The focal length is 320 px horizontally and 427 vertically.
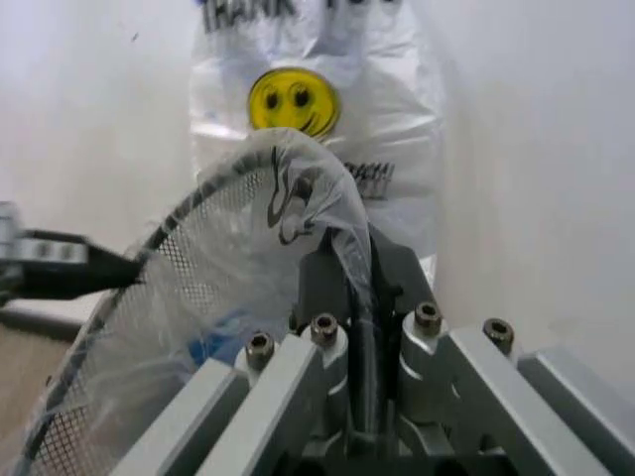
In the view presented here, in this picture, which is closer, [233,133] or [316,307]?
[316,307]

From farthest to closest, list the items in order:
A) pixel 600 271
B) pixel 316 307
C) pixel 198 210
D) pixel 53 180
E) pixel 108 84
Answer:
pixel 53 180
pixel 108 84
pixel 600 271
pixel 198 210
pixel 316 307

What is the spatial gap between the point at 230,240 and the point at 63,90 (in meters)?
0.493

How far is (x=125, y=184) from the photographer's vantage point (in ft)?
1.712

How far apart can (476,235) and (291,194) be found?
0.333 metres

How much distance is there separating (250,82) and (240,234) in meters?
0.231

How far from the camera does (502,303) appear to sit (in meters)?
0.418

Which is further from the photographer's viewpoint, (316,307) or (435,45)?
(435,45)

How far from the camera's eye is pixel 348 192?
0.122 metres

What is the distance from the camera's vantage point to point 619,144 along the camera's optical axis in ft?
1.085

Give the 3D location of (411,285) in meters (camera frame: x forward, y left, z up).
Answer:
(0.103, -0.031, -0.011)

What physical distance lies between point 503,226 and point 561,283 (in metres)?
0.090

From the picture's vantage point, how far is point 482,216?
38.9cm

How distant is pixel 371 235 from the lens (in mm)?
122

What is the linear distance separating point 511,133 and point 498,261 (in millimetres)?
119

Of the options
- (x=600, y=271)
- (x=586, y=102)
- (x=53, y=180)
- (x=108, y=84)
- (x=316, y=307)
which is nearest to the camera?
(x=316, y=307)

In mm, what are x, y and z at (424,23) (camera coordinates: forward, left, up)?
(338, -116, 172)

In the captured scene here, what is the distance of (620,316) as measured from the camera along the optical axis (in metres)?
0.386

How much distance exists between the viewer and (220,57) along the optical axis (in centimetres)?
38.2

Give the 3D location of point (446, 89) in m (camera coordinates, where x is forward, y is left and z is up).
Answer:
(0.354, -0.146, 0.125)

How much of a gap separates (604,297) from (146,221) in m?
0.651

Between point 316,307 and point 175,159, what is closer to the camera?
point 316,307

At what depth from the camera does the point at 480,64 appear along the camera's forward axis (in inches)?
13.35
